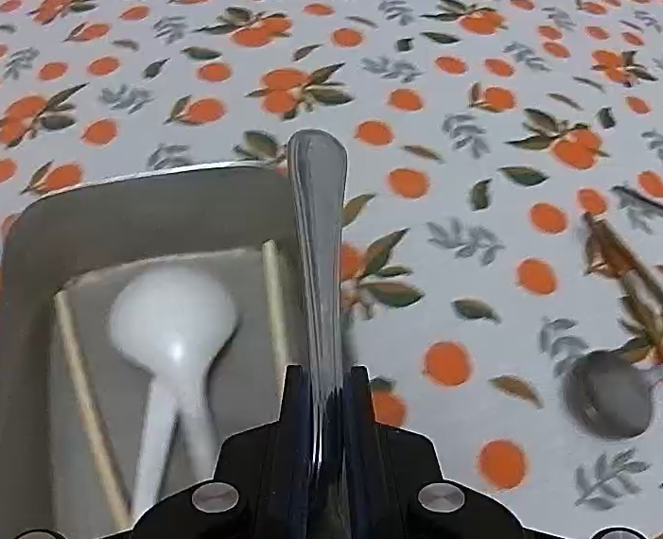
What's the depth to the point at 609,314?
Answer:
The distance between the lens and the point at 609,314 is 25.9cm.
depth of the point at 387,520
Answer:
The point at 387,520 sits 8.1cm from the camera.
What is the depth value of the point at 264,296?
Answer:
The z-distance from the camera to the point at 264,296 is 24.9cm.
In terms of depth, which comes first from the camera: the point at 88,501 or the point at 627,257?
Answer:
Between the point at 88,501 and the point at 627,257, the one more in the foreground is the point at 88,501.
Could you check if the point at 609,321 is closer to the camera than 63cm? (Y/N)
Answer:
Y
